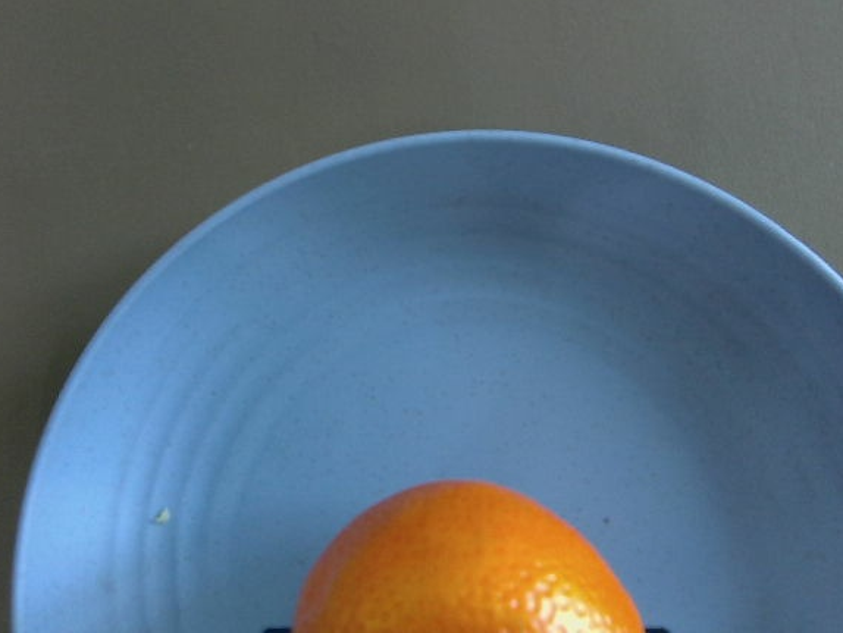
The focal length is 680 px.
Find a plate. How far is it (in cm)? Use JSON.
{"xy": [554, 317], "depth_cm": 18.5}
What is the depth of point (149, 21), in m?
0.205
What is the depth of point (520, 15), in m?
0.194
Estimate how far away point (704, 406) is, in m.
0.179
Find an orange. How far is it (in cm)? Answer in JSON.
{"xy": [447, 555], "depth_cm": 11.8}
